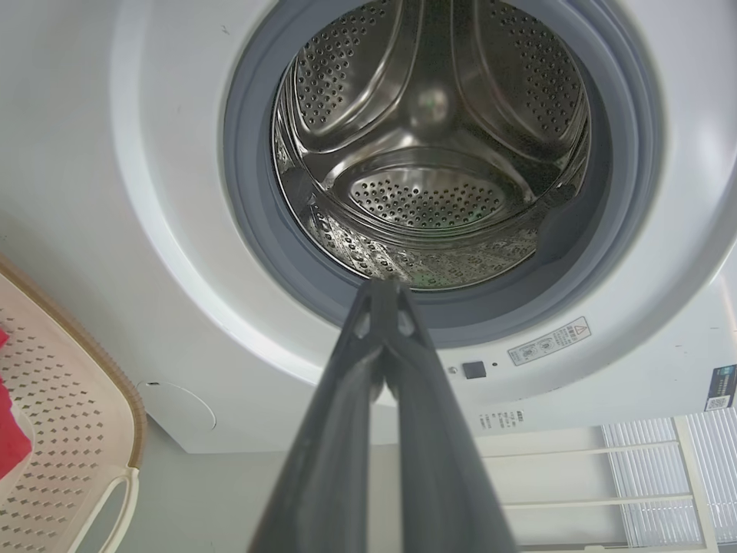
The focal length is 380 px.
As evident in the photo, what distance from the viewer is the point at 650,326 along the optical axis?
328 millimetres

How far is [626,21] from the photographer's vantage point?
0.220 m

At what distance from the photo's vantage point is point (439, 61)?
1.872 feet

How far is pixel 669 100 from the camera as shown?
23.8 cm

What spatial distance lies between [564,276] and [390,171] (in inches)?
17.31

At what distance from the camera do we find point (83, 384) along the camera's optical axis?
400mm

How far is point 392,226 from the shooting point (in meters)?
0.764

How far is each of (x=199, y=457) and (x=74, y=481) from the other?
0.270m

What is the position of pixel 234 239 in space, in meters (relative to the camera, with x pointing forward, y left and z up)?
(0.373, 0.128, 0.036)

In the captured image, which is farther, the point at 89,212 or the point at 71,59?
the point at 89,212

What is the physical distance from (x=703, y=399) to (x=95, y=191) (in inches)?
24.23

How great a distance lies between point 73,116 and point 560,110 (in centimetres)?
61.0

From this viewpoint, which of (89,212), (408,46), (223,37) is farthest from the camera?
(408,46)

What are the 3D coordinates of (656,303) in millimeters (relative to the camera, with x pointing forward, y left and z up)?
(321, -257, -25)

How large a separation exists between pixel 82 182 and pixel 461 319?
1.232 ft

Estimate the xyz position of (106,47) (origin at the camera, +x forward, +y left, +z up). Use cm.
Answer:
(27.1, 18.7, 16.4)

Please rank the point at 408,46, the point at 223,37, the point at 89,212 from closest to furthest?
the point at 223,37 → the point at 89,212 → the point at 408,46

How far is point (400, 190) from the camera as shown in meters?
0.721

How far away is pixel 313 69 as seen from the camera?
62.5 centimetres

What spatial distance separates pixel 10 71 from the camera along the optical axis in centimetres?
29.3

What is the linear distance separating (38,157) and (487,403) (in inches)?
19.38

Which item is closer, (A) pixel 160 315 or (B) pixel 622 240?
(B) pixel 622 240

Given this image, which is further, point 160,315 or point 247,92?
point 160,315
